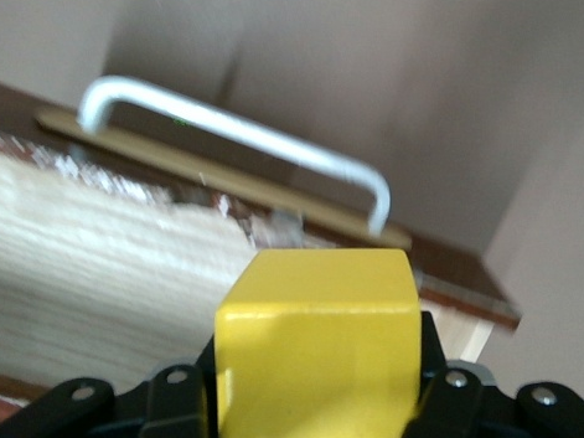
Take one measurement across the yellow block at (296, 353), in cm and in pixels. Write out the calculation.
Actual span ≈ 5.0 cm
Opposite edges: (216, 353), (419, 353)
Span in pixels = 419 − 216 = 203 px
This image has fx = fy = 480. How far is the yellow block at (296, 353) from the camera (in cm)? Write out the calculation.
Distance = focal length × actual span ÷ span in pixels = 480 × 5.0 ÷ 203 = 11.8 cm
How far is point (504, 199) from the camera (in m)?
0.431
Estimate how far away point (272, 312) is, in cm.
11.9
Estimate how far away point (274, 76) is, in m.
0.394
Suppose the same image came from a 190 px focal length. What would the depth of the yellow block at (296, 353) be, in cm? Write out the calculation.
Distance = focal length × actual span ÷ span in pixels = 190 × 5.0 ÷ 203 = 4.7 cm
